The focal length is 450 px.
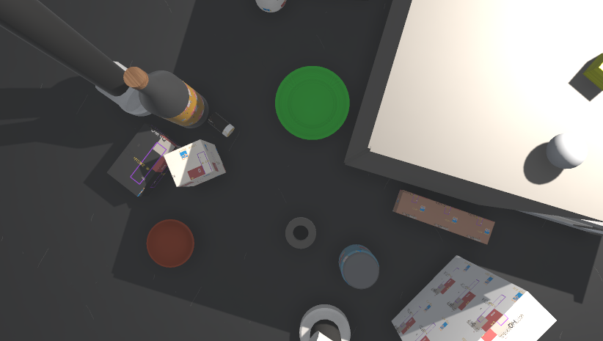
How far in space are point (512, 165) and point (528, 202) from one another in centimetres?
6.7

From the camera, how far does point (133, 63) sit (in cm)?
95.4

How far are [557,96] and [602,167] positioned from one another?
96 millimetres

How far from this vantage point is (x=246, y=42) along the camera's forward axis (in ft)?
3.113

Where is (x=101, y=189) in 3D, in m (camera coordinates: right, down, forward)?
(-0.418, 0.040, 0.949)

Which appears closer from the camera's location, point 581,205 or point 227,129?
point 581,205

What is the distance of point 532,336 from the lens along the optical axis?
0.618m

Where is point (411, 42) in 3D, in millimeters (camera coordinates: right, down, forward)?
(128, -149, 527)

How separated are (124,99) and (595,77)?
727mm

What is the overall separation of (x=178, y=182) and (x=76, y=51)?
28.3cm

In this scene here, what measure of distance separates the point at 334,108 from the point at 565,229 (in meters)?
0.532

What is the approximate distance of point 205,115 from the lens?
92.6cm

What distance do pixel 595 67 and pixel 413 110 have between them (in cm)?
20.2

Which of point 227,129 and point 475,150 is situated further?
point 227,129

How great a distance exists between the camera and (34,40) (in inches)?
21.90

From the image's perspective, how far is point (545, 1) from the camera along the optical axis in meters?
0.524

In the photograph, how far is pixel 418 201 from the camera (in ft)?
2.927

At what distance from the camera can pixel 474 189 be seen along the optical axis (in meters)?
0.610

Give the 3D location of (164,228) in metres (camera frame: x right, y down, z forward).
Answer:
(-0.282, 0.120, 0.936)

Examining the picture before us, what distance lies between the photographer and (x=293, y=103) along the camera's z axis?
93.9 centimetres

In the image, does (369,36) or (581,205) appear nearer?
(581,205)
